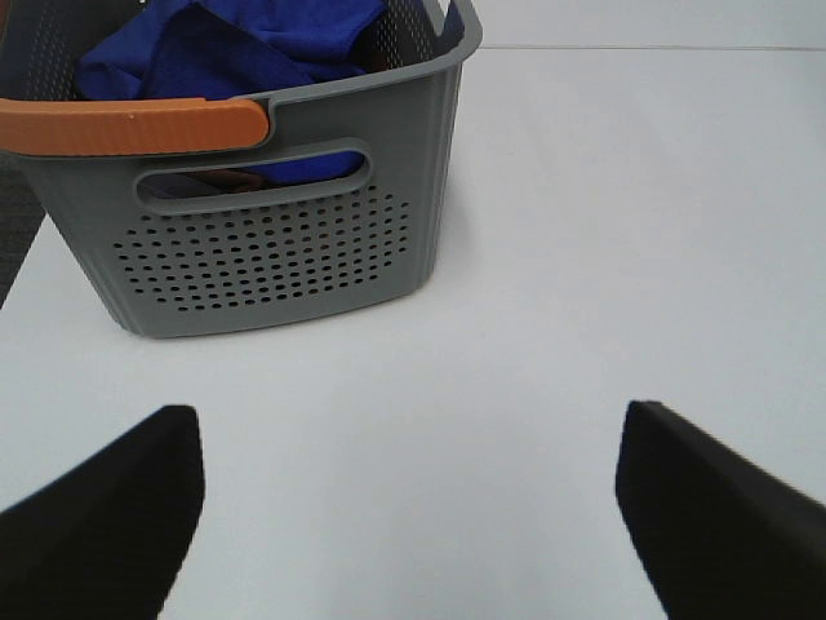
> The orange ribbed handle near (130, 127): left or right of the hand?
Left
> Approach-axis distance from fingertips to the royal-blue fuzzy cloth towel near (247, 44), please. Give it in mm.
373 millimeters
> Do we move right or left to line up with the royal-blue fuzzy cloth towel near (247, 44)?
Left
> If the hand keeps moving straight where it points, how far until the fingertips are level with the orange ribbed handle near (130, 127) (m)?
0.196 meters
